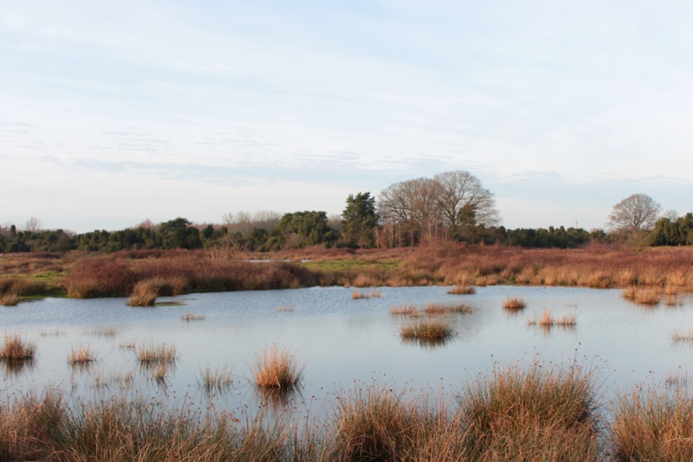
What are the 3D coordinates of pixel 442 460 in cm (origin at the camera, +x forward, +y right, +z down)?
(464, 71, 167)

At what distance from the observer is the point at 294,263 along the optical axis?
35.9m

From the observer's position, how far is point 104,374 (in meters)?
11.0

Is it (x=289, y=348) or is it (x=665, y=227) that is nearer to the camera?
(x=289, y=348)

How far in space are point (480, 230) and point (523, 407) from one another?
52.4 meters

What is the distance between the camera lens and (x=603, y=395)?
28.1 feet

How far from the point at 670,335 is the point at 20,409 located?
12.8m

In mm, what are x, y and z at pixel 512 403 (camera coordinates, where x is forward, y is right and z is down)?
(7110, 1878, 1940)

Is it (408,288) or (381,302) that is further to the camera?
(408,288)

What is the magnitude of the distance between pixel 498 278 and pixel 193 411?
2566cm

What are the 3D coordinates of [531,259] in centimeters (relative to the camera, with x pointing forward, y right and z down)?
(3604, 1060, 167)

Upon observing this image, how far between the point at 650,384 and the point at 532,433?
375cm

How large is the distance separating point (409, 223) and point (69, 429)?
54519 millimetres

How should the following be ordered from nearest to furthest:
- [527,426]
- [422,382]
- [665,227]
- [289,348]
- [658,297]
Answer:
[527,426]
[422,382]
[289,348]
[658,297]
[665,227]

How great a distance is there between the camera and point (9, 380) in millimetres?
10888

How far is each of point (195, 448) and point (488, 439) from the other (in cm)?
284

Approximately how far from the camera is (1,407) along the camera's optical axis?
7255 millimetres

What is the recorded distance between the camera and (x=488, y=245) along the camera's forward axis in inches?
2034

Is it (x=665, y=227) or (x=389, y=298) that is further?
(x=665, y=227)

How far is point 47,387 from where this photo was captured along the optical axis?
8.63m

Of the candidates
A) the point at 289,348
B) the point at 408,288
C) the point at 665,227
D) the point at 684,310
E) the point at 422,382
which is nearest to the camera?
the point at 422,382

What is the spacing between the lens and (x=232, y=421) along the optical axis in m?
6.64

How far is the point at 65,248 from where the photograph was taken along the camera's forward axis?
5465 cm
